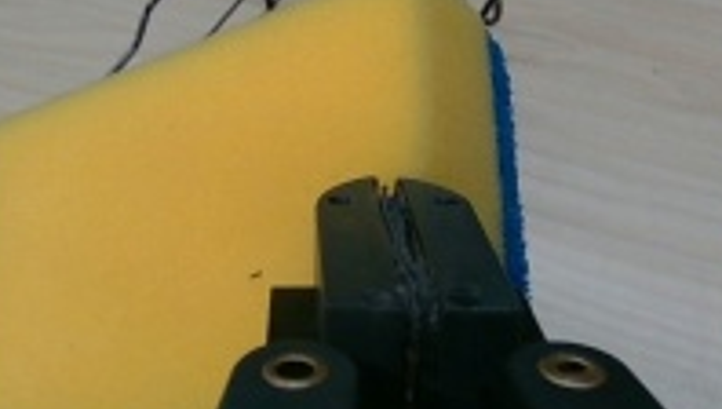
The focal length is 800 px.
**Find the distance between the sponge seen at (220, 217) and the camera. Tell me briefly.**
Estimated at 14.1 centimetres.

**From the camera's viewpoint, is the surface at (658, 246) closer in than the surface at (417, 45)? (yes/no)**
no

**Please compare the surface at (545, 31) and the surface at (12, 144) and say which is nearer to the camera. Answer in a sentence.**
The surface at (12, 144) is closest.

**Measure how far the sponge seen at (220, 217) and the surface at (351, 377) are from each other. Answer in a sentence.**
The distance is about 7.6 centimetres.

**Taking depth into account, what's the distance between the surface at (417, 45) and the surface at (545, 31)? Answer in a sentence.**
My estimate is 26.8 centimetres.

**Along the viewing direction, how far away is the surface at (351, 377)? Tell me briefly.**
7.1 centimetres, roughly.

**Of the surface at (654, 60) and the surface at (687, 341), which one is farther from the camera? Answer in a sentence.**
That's the surface at (654, 60).

